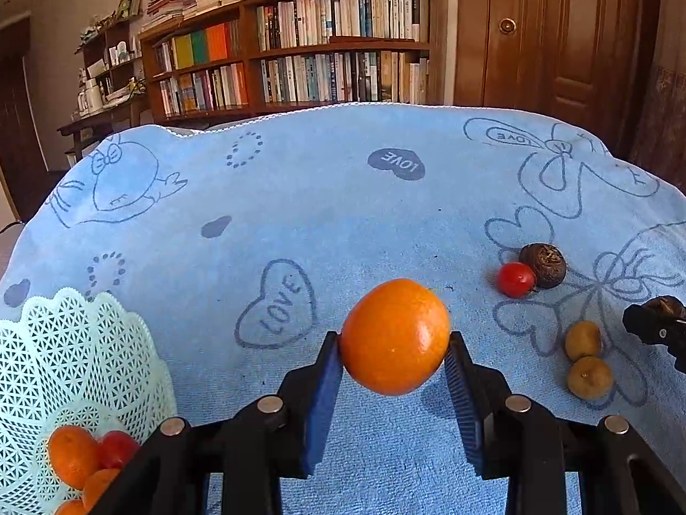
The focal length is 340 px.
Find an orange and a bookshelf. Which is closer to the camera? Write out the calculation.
Orange: pixel (396, 332), depth ≈ 10.5 cm
Bookshelf: pixel (245, 57), depth ≈ 119.7 cm
Depths: 10.5 < 119.7
Answer: orange
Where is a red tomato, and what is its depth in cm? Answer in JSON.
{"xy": [517, 278], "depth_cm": 22.6}
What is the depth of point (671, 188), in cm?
34.2
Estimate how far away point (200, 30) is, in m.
1.204
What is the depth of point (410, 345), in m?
0.104
